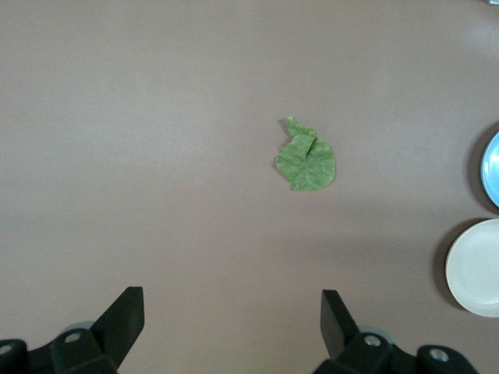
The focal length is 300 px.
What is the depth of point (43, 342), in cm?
63.7
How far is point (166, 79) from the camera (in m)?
0.59
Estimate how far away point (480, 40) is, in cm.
57.6
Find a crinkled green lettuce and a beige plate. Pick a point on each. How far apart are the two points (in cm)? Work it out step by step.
Crinkled green lettuce: pixel (306, 156), depth: about 58.8 cm
Beige plate: pixel (477, 269), depth: about 60.5 cm
Offset in the image plane: about 41.6 cm
Depth offset = 60.5 - 58.8 = 1.7 cm
Total distance = sqrt(offset in the image plane^2 + depth offset^2) = sqrt(41.6^2 + 1.7^2) = 41.6 cm
